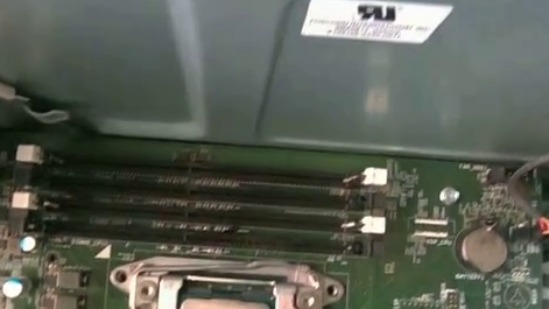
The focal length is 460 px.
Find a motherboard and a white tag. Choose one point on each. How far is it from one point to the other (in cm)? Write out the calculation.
Motherboard: at (79, 292), depth ≈ 20.3 cm
White tag: at (333, 18), depth ≈ 10.4 cm
Gap across the image ≈ 11.9 cm
Depth gap = 20.3 - 10.4 = 9.9 cm
Total distance = √(gap across the image² + depth gap²) = √(11.9² + 9.9²) = 15.5 cm
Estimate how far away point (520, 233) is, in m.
0.209
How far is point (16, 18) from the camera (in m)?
0.119
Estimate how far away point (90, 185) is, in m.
0.208
